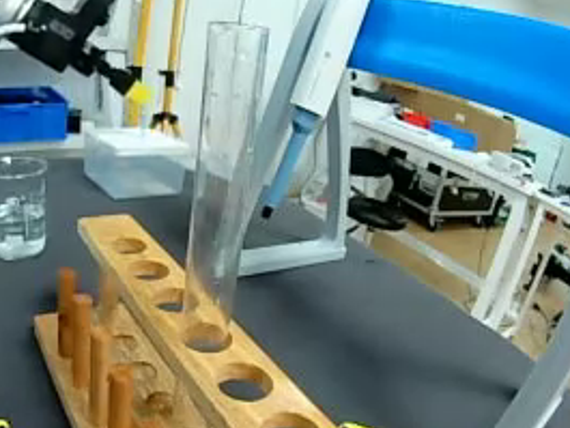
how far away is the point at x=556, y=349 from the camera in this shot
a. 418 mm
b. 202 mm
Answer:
b
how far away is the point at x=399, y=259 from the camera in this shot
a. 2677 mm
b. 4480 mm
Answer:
a
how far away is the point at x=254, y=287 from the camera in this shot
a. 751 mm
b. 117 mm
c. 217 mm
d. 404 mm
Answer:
d
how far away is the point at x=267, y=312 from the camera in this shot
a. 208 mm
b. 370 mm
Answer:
b
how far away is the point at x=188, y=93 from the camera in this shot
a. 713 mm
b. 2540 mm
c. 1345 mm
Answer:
b
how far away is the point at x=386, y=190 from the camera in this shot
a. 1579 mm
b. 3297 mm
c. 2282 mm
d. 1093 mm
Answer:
b
